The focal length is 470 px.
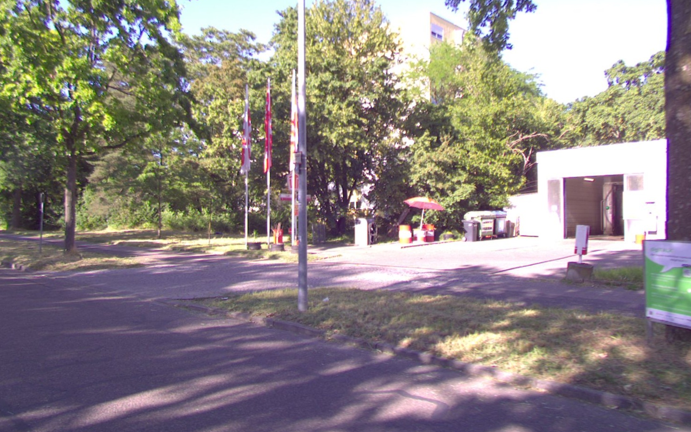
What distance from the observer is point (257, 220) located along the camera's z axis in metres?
41.2

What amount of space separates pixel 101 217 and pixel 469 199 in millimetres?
32930

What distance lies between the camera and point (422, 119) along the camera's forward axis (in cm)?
2813

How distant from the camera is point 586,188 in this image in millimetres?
27687

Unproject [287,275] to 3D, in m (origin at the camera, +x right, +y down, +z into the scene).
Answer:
(-1.63, 1.63, 13.27)

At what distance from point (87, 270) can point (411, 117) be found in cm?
1915

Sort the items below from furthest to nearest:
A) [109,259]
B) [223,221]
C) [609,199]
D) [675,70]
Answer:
[223,221] > [609,199] > [109,259] > [675,70]

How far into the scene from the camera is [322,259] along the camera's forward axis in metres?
17.6

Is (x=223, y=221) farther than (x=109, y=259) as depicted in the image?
Yes

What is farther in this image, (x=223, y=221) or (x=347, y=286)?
(x=223, y=221)

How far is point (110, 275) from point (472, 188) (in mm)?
16632

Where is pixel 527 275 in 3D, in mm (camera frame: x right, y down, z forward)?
(4632, 1475, 12038)

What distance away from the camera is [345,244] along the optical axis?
2405cm

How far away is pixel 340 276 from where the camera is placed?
1273 cm

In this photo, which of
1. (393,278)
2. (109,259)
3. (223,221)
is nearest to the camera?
(393,278)

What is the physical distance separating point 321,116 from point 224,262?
7.90 m

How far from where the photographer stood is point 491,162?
2691cm

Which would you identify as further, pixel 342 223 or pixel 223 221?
pixel 223 221

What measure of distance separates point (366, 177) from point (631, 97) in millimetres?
28884

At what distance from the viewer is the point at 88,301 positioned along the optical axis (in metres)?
10.2

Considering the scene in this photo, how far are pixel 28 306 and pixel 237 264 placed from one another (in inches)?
314

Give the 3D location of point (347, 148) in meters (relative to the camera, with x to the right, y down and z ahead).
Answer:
(0.10, -3.39, 24.28)

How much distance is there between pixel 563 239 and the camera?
23292 millimetres
